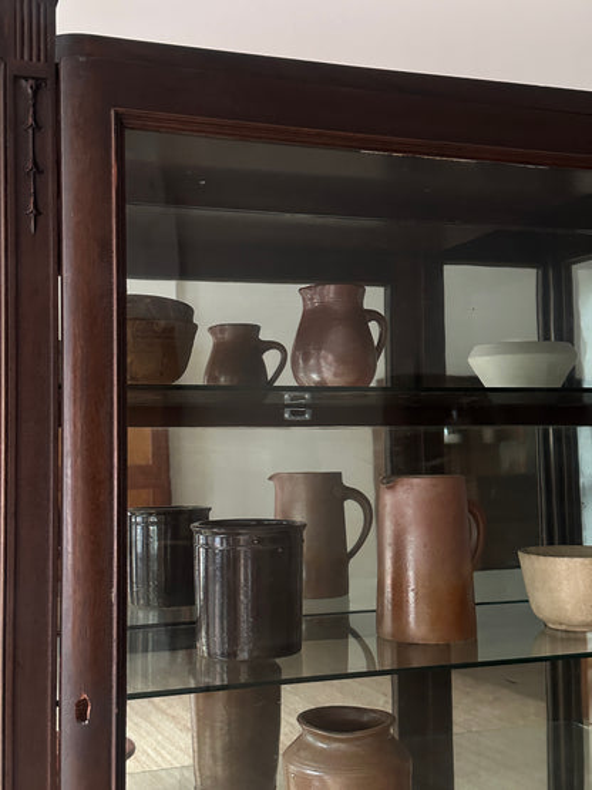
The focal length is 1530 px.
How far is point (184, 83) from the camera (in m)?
2.086
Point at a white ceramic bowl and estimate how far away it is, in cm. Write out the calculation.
Position in the image: (522, 363)
Edges: (468, 363), (574, 362)
Size in pixels = √((574 - 468)² + (363 - 362)²) = 106 px
Actual size ≈ 15.7 cm
Distance from the camera = focal length · actual size / size in pixels = 1530 · 15.7 / 106 = 226.6 cm
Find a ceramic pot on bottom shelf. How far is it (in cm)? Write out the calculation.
Position in the image: (346, 752)
Edges: (285, 750), (409, 755)
Size in pixels = √((409 - 285)² + (755 - 750)²) = 124 px
Actual size ≈ 17.5 cm
Distance from the camera = focal length · actual size / size in pixels = 1530 · 17.5 / 124 = 215.9 cm
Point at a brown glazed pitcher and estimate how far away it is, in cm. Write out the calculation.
Position in the image: (427, 560)
Edges: (427, 642), (429, 476)
Size in pixels = √((429 - 427)² + (642 - 476)²) = 166 px
Actual size ≈ 24.2 cm
Distance from the camera = focal length · actual size / size in pixels = 1530 · 24.2 / 166 = 223.0 cm
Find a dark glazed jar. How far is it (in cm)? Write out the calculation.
Position in the image: (248, 587)
Edges: (248, 659), (249, 518)
Size in pixels = √((249 - 248)² + (659 - 518)²) = 141 px
Actual size ≈ 19.7 cm
Distance from the camera = focal length · actual size / size in pixels = 1530 · 19.7 / 141 = 213.8 cm
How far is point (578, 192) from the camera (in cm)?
230.2
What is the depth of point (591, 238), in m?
2.347
